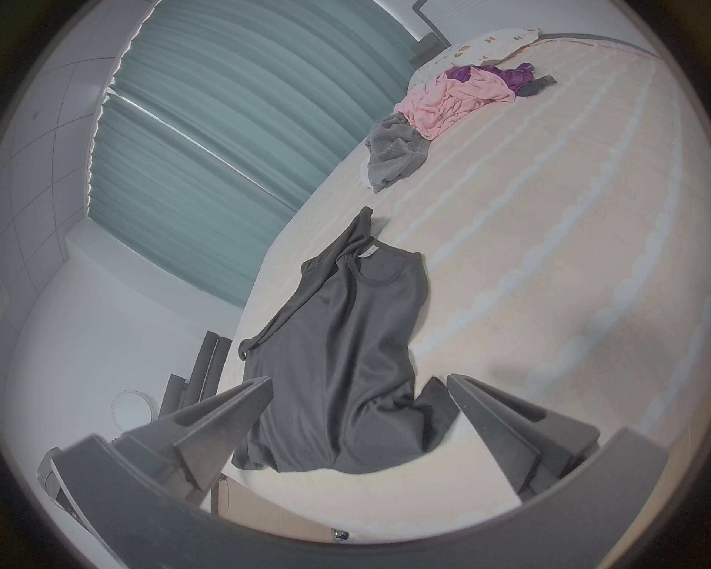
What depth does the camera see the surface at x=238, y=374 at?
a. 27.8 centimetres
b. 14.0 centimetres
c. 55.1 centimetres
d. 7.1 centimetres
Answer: c
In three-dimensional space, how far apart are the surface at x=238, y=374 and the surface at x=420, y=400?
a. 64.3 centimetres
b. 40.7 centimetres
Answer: a
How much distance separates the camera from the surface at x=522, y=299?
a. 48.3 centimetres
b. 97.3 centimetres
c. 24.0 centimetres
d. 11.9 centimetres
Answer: d
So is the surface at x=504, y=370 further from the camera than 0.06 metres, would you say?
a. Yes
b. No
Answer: a
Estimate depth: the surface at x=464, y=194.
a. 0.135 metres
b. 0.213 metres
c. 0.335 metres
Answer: b
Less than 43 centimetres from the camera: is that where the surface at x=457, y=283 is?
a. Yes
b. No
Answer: a
